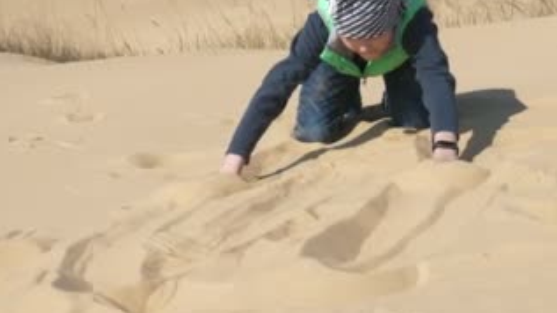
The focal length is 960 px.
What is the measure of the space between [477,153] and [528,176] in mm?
545

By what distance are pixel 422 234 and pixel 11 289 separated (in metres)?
1.11

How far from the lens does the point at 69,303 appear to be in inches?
93.1

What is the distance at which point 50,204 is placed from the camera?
140 inches

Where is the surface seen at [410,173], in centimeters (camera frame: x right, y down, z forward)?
(44, 6, 316)

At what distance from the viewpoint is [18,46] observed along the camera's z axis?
848 centimetres

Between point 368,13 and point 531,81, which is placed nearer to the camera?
point 368,13

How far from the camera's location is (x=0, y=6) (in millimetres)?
11523

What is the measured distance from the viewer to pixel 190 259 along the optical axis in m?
2.72

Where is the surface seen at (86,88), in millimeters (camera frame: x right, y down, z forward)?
(-1162, -413, 5879)

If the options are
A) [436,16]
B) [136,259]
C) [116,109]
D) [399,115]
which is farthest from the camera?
[436,16]

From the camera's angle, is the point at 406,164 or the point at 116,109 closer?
the point at 406,164

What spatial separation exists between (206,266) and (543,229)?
2.99 ft

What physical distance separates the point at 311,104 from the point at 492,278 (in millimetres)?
2113

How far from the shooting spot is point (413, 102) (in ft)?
13.7

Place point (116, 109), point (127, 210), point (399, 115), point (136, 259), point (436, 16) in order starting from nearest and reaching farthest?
point (136, 259) → point (127, 210) → point (399, 115) → point (116, 109) → point (436, 16)

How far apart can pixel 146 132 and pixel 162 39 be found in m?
5.79

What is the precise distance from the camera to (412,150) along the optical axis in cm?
371

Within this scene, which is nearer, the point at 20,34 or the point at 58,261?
the point at 58,261

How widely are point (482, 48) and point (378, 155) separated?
256 cm

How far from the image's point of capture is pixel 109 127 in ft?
16.1

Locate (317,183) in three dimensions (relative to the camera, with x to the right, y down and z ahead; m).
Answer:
(0.14, 0.10, 3.47)

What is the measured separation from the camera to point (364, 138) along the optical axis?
4.17 meters
